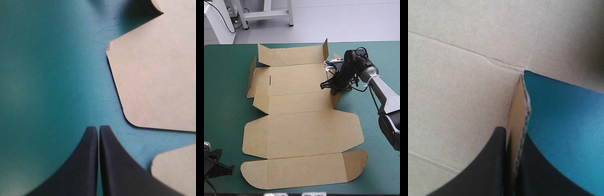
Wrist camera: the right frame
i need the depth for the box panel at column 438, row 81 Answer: Roughly 6.5 inches.
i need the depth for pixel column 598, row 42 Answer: Roughly 5.3 inches.
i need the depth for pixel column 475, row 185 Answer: Roughly 2.6 inches.
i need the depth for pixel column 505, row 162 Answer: Roughly 3.9 inches.
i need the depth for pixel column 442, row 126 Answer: Roughly 6.9 inches.
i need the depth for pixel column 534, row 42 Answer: Roughly 5.6 inches.
